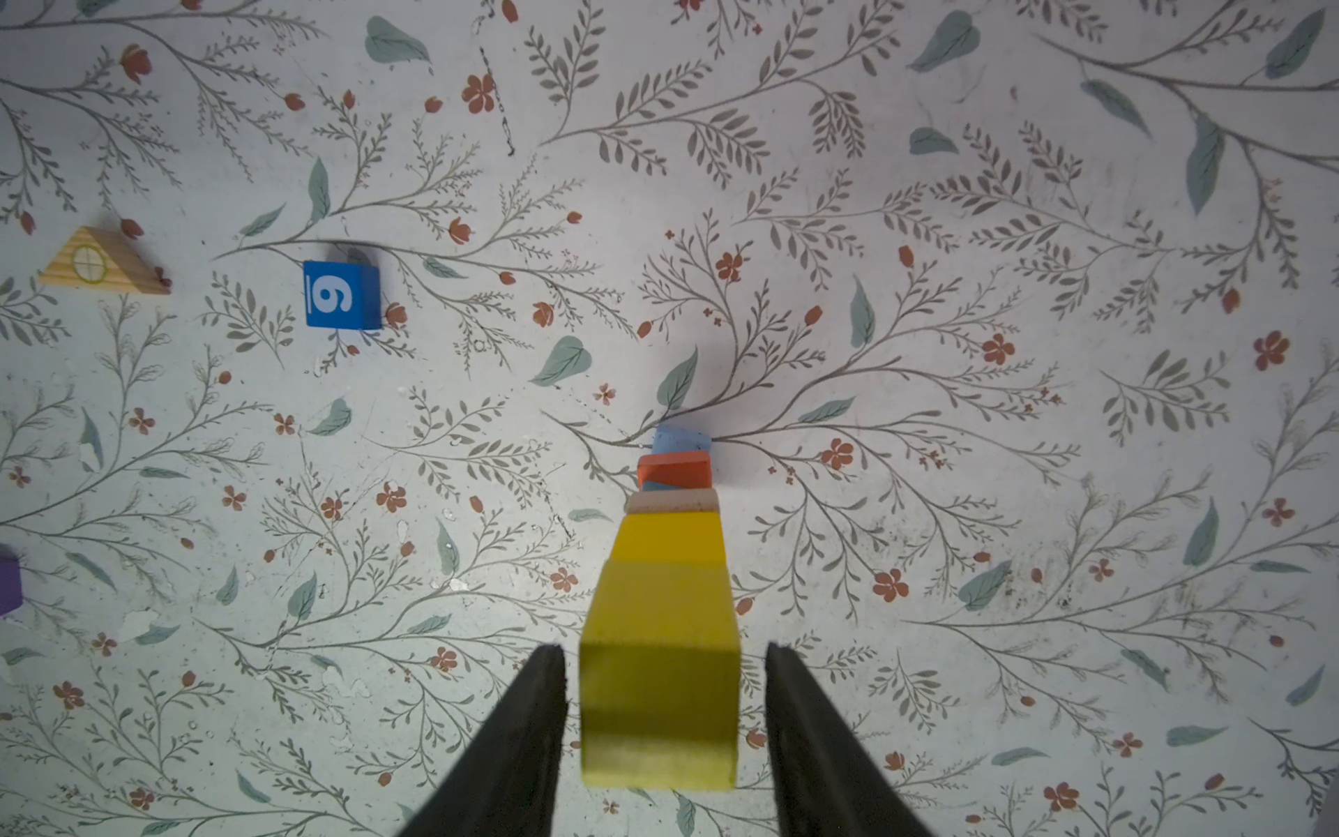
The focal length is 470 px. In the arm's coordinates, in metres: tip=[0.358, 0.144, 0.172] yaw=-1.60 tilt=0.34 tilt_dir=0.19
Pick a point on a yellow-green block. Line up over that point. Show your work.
Yellow-green block: pixel (662, 635)
Spot straight below the gripper: (659, 674)
Gap right in the picture ≈ 0.002 m
Gap up in the picture ≈ 0.012 m
Picture right, in the arm's axes = (cos(yaw), sin(yaw)) = (cos(-1.60), sin(-1.60)) = (-0.029, -1.000)
Picture up, in the arm's axes = (-sin(yaw), cos(yaw)) = (1.000, -0.029)
Move = gap right · picture right + gap up · picture up = 0.002 · (-0.029, -1.000) + 0.012 · (1.000, -0.029) = (0.012, -0.002) m
New position = tip + move = (0.358, 0.144) + (0.012, -0.002) = (0.370, 0.142) m
Distance to move = √(0.012² + (-0.002)²) = 0.012 m
Lined up before moving (within 0.02 m)? 0.012 < 0.02, so yes
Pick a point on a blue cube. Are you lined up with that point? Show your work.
Blue cube: pixel (341, 289)
Spot straight below the gripper: (659, 674)
Gap right in the picture ≈ -0.166 m
Gap up in the picture ≈ 0.085 m
Picture right, in the arm's axes = (cos(yaw), sin(yaw)) = (cos(-1.60), sin(-1.60)) = (-0.029, -1.000)
Picture up, in the arm's axes = (-sin(yaw), cos(yaw)) = (1.000, -0.029)
Move = gap right · picture right + gap up · picture up = -0.166 · (-0.029, -1.000) + 0.085 · (1.000, -0.029) = (0.090, 0.164) m
New position = tip + move = (0.358, 0.144) + (0.090, 0.164) = (0.448, 0.308) m
Distance to move = √(0.090² + 0.164²) = 0.187 m
Lined up (within 0.02 m)? 0.187 ≥ 0.02, so no
